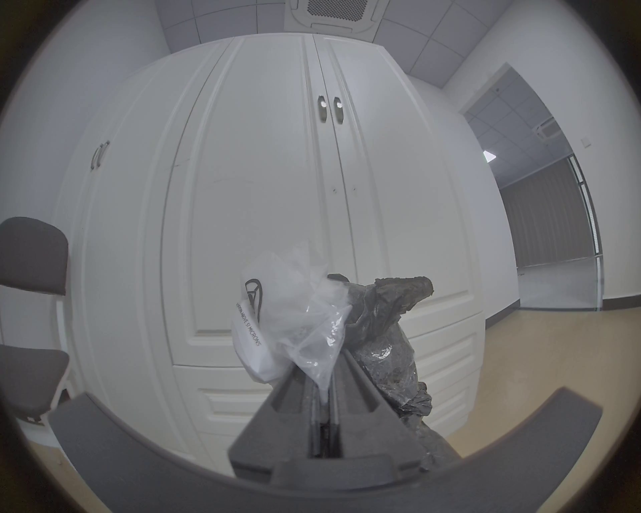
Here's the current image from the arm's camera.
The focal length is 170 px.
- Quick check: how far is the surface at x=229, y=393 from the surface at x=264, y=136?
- About 56.2 cm
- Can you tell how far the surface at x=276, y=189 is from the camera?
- About 33.6 cm
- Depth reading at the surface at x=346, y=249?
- About 34.1 cm
